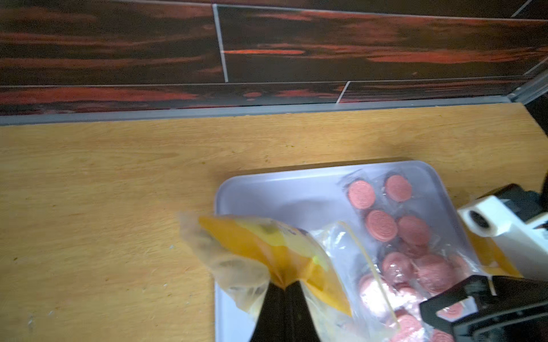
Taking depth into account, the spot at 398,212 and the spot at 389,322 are 14.6 cm apart.
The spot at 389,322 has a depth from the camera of 23.7 cm.
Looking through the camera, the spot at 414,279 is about 25.3 cm away.
